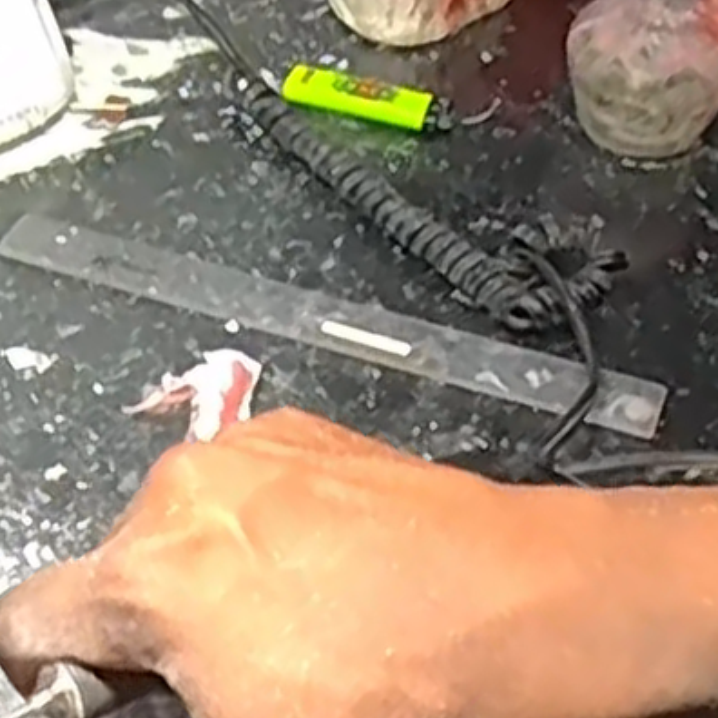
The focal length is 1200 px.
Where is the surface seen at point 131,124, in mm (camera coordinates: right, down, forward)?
(-103, -107, 535)

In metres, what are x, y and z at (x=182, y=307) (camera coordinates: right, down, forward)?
(-0.068, -0.020, 0.455)

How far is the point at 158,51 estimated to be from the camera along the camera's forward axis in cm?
57.1

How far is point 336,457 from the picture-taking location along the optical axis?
27.8 cm

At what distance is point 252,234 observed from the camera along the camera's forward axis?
48.7 centimetres

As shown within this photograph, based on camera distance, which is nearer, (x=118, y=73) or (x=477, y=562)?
(x=477, y=562)

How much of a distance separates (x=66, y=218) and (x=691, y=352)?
0.253 m

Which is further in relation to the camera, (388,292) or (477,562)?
(388,292)

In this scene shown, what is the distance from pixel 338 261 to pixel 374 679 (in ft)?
0.843

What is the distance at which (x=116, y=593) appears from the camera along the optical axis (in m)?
0.247

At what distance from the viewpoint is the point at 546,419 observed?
0.425 meters

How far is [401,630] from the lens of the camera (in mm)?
248

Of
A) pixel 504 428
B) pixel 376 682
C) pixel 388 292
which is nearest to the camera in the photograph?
pixel 376 682

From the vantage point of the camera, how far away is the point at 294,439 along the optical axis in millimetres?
283

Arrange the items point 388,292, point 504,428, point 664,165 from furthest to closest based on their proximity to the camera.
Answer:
1. point 664,165
2. point 388,292
3. point 504,428

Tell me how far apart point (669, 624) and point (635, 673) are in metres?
0.014

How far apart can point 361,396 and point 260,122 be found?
0.161m

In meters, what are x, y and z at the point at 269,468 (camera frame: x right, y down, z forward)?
(-0.020, 0.024, 0.268)

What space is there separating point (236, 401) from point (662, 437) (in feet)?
0.489

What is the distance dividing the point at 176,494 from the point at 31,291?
22.1 centimetres

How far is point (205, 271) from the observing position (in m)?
0.468

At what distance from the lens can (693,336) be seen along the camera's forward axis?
46.1 cm

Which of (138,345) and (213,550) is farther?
(138,345)
